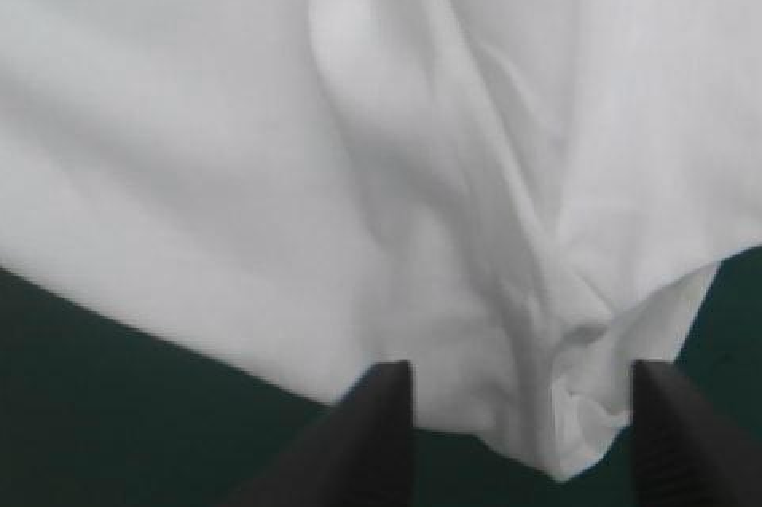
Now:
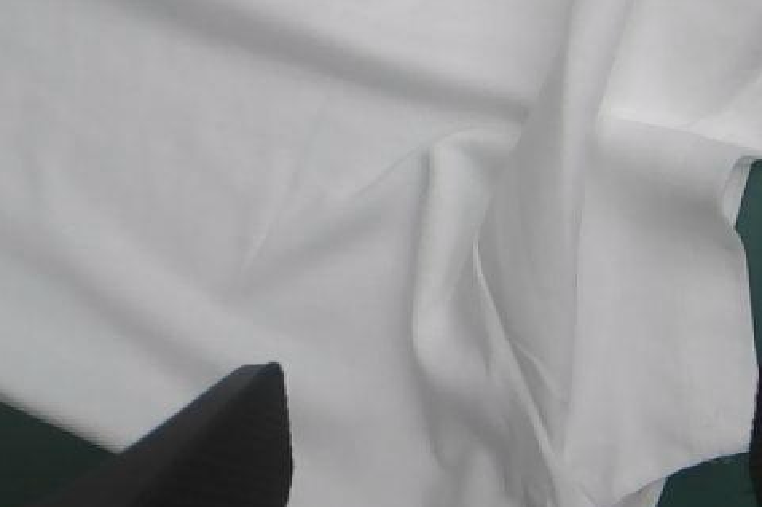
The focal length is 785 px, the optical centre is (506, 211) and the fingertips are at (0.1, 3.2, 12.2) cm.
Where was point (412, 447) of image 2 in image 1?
[327, 213]
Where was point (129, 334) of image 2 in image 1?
out of view
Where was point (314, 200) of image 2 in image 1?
out of view
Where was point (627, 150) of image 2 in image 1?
out of view
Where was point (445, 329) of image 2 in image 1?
[363, 23]
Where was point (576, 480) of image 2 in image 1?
[575, 265]
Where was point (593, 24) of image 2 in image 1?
out of view
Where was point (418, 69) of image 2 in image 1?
out of view
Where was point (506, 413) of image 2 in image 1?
[462, 160]
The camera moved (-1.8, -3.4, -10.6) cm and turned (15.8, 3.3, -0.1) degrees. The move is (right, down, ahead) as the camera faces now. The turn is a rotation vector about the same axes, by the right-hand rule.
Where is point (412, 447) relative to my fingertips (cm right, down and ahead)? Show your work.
Match in image 1: (327, 213)
Lens distortion: small
Without the rotation = (327, 213) rotated by (-15.8, -3.3, 0.1) degrees = (270, 437)
Parallax in x = 270 - 412 = -142 px
Pixels from centre = 270 - 506 = -236 px
Depth = (focal length * move right - pixels from centre * move ahead) / parallax = (785 * (-1.8) - (-236) * (-10.6)) / (-142) = (-1413 - 2501.6) / (-142) = -3914.6 / (-142) = 27.6 cm
Right of the camera = (x - centre x) * depth / focal length = (412 - 506) * 27.6 / 785 = -3.3 cm
Down from the camera = (y - centre y) * depth / focal length = (447 - 211) * 27.6 / 785 = 8.3 cm
From the fingertips = (right, down, depth) - fingertips = (-3.3, 8.3, 27.6) - (0.1, 3.2, 12.2) = (-3.4, 5.1, 15.4) cm
Would closing now pinch that exact spot? no
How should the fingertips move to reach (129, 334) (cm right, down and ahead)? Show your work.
Match in image 1: out of view, so can't triangulate
Depth by eye ≈ 29.6 cm
Right of the camera = (x - centre x) * depth / focal length = (129 - 506) * 29.6 / 785 = -14.2 cm
Down from the camera = (y - centre y) * depth / focal length = (334 - 211) * 29.6 / 785 = 4.6 cm
From the fingertips = (right, down, depth) - fingertips = (-14.2, 4.6, 29.6) - (0.1, 3.2, 12.2) = (-14.3, 1.4, 17.4) cm
Would closing now pinch that exact spot? no
